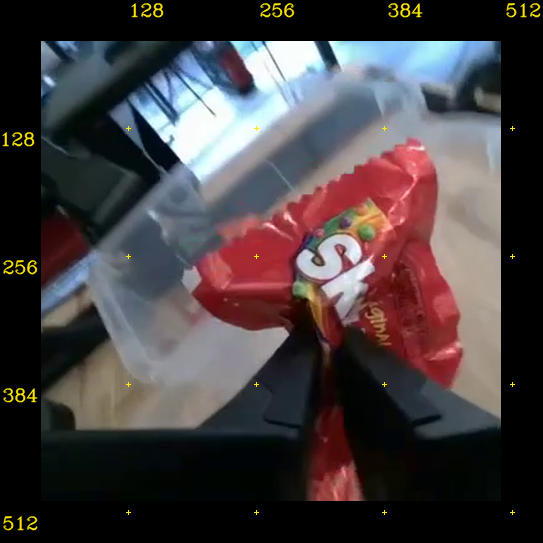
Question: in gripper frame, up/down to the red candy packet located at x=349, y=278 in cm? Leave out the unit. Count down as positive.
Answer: -1.9

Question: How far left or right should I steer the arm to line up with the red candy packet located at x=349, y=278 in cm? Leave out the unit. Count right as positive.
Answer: 0.4

